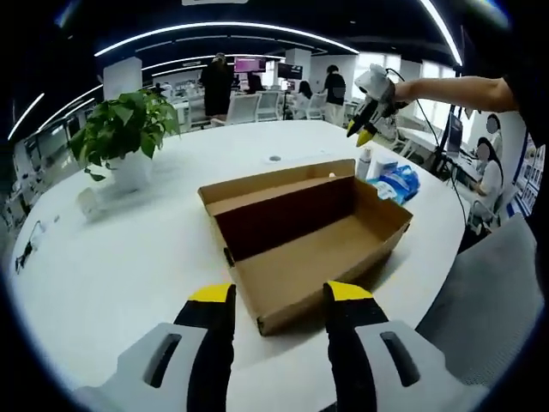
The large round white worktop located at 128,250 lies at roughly 26 cm from the camera.
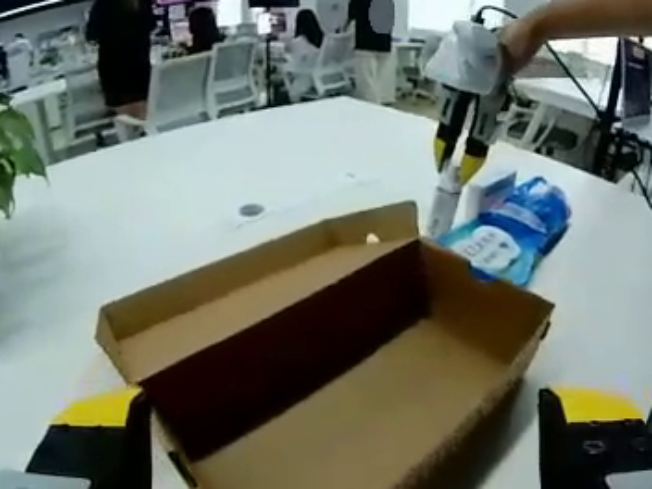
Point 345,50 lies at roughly 317 cm from the camera.
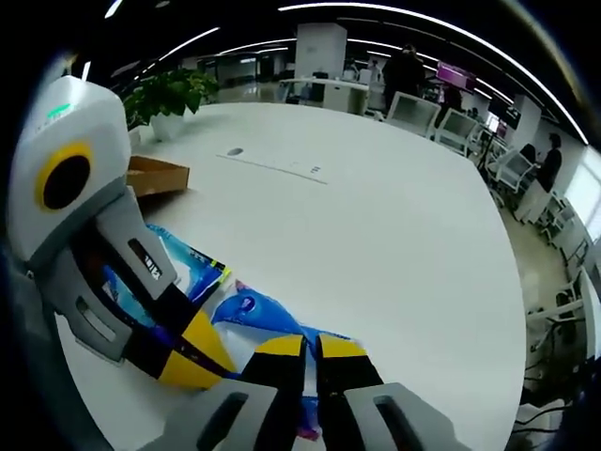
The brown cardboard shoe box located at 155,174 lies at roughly 23 cm from the camera.
